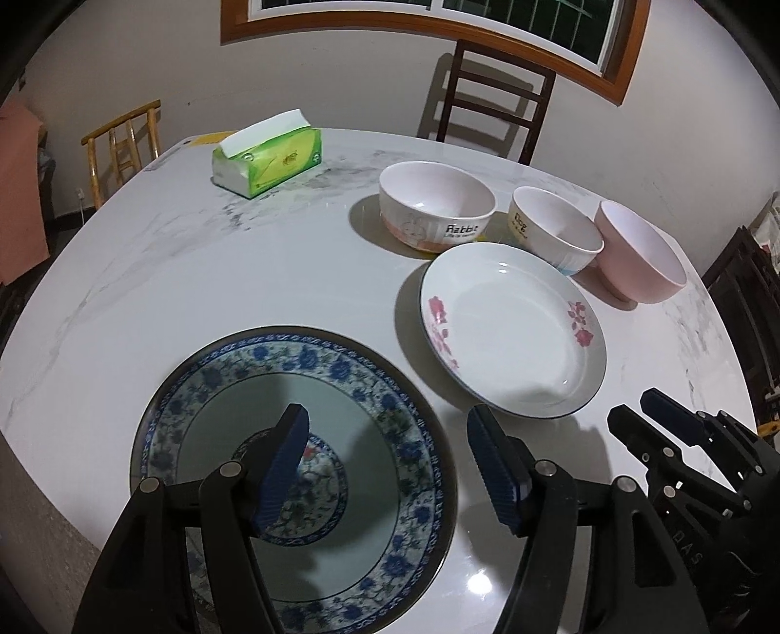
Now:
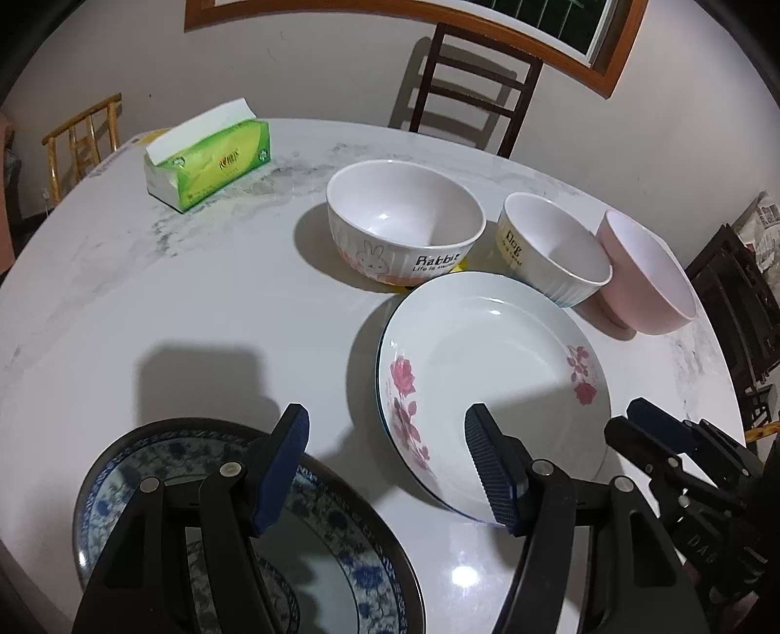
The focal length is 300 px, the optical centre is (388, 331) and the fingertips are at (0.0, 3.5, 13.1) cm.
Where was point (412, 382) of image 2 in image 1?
[444, 316]
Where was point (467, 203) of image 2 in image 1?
[484, 192]
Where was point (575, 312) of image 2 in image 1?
[577, 282]
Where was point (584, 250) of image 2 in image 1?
[581, 229]
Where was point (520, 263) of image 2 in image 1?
[526, 237]
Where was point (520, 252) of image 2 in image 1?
[526, 229]
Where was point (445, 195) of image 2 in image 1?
[468, 187]
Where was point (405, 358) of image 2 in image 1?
[438, 299]
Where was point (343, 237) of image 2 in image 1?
[392, 213]
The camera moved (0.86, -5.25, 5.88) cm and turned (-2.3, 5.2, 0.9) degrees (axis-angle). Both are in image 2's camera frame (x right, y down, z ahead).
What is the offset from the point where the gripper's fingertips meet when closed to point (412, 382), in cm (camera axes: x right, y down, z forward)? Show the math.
Same point in image 1: (444, 316)
Lens distortion: small
Corrected for the turn = (444, 316) rotated by (2.3, -5.2, -0.9) degrees = (416, 303)
Shift in y = 303 − 382 = -79 px
Pixels from centre = 303 − 331 = -28 px
Depth = (focal length × move down − pixels from centre × move ahead) / shift = (300 × (-5.25) − (-28) × 5.88) / (-79) = (-1575 − (-164.64)) / (-79) = -1410.36 / (-79) = 17.9 cm
Right of the camera = (x − centre x) × depth / focal length = (412 − 388) × 17.9 / 300 = 1.4 cm
Down from the camera = (y − centre y) × depth / focal length = (382 − 331) × 17.9 / 300 = 3.0 cm
Offset = (right, down, depth) − fingertips = (1.4, 3.0, 17.9) − (0.0, 3.5, 13.1) = (1.4, -0.5, 4.8) cm
If I closed now, would that point be between the fingertips? no
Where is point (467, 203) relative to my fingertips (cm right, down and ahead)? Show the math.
Same point in image 1: (484, 192)
Lens distortion: too large to triangulate
Estimated depth ≈ 21.6 cm
Right of the camera ≈ 6.2 cm
Down from the camera ≈ -10.1 cm
Offset = (right, down, depth) − fingertips = (6.2, -10.1, 21.6) − (0.0, 3.5, 13.1) = (6.2, -13.6, 8.5) cm
If I closed now, would that point be between the fingertips? no
